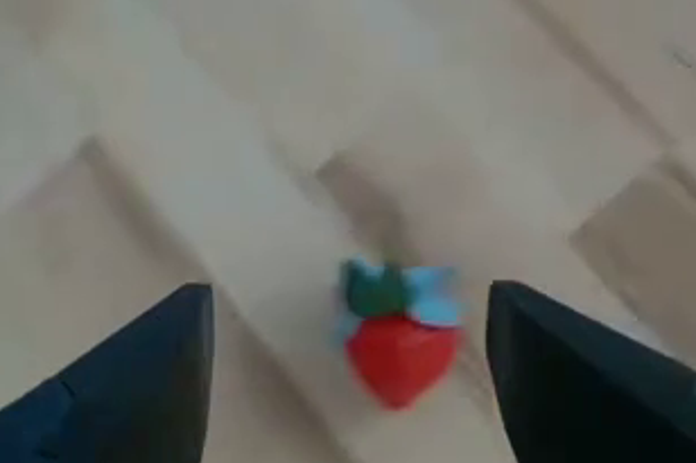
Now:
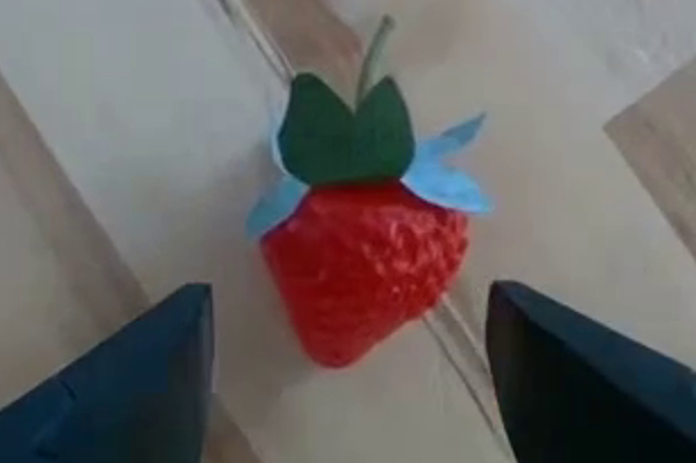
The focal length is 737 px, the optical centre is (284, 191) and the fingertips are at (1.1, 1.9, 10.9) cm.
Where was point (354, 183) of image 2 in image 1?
[387, 312]
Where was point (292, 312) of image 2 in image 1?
[364, 384]
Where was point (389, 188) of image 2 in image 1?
[405, 319]
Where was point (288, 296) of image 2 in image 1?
[360, 376]
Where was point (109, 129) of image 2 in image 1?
[255, 276]
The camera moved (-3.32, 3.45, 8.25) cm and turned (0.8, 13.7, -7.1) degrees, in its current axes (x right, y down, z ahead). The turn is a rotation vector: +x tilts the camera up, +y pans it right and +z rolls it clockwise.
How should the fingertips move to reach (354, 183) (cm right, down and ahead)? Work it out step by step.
Match in image 1: (387, 312)
Lens distortion: small
Without the rotation = (387, 312) rotated by (-0.8, -13.7, 7.1) degrees = (194, 323)
Parallax in x = 194 - 354 = -160 px
Pixels from centre = 194 - 284 = -90 px
Depth = (focal length * move right - pixels from centre * move ahead) / parallax = (737 * (-3.32) - (-90) * 8.25) / (-160) = (-2446.84 - (-742.5)) / (-160) = -1704.34 / (-160) = 10.7 cm
Right of the camera = (x - centre x) * depth / focal length = (354 - 284) * 10.7 / 737 = 1.0 cm
Down from the camera = (y - centre y) * depth / focal length = (183 - 191) * 10.7 / 737 = -0.1 cm
From the fingertips = (right, down, depth) - fingertips = (1.0, -0.1, 10.7) - (1.1, 1.9, 10.9) = (-0.1, -2.0, -0.2) cm
Between the fingers? no
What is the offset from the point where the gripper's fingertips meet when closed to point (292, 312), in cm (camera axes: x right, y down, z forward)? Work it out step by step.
Match in image 1: (364, 384)
Lens distortion: small
Without the rotation = (364, 384) rotated by (-0.8, -13.7, 7.1) degrees = (162, 394)
Parallax in x = 162 - 292 = -130 px
Pixels from centre = 162 - 284 = -122 px
Depth = (focal length * move right - pixels from centre * move ahead) / parallax = (737 * (-3.32) - (-122) * 8.25) / (-130) = (-2446.84 - (-1006.5)) / (-130) = -1440.34 / (-130) = 11.1 cm
Right of the camera = (x - centre x) * depth / focal length = (292 - 284) * 11.1 / 737 = 0.1 cm
Down from the camera = (y - centre y) * depth / focal length = (312 - 191) * 11.1 / 737 = 1.8 cm
From the fingertips = (right, down, depth) - fingertips = (0.1, 1.8, 11.1) - (1.1, 1.9, 10.9) = (-1.0, -0.1, 0.2) cm
Between the fingers? yes
